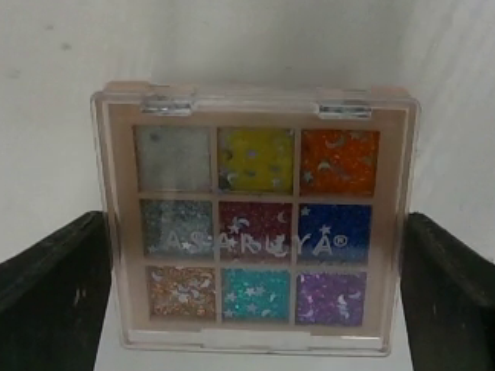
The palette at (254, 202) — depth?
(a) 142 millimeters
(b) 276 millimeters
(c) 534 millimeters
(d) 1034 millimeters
a
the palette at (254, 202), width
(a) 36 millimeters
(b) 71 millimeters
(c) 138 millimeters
b
